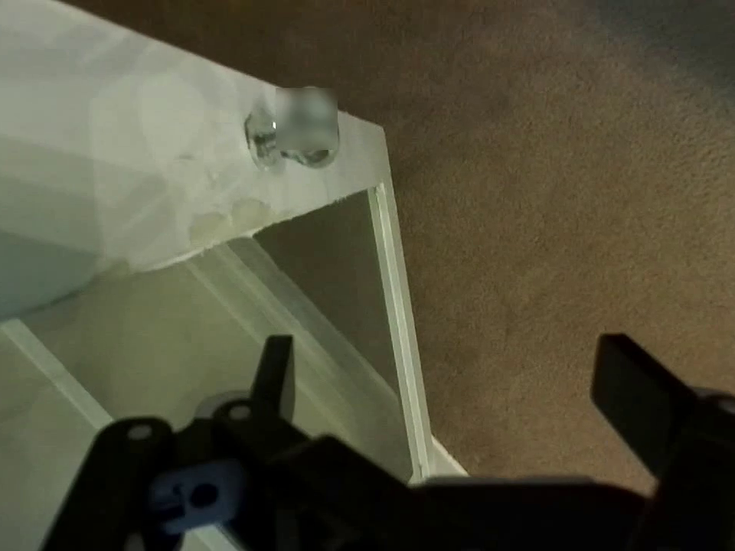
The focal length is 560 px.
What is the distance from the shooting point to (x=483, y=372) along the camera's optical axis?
787 millimetres

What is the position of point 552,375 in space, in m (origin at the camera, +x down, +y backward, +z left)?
(0.136, -0.774, -0.250)

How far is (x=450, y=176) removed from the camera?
0.74 meters

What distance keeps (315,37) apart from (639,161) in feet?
1.42

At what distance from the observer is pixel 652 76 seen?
0.68 meters

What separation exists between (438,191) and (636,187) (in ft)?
0.79

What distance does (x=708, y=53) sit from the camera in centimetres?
66.5

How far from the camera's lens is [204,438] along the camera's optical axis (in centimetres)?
11.2

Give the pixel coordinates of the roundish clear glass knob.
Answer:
(301, 137)

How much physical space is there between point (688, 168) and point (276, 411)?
719 millimetres

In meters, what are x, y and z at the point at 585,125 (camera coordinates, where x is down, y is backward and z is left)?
(-0.183, -0.701, -0.266)

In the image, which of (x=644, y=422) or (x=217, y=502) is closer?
(x=217, y=502)

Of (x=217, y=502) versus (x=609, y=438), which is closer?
(x=217, y=502)

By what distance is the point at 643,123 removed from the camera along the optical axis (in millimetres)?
691

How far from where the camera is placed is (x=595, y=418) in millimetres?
778

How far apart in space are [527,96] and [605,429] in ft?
1.50

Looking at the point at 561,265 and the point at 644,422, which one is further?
the point at 561,265

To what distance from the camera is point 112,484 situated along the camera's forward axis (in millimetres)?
91
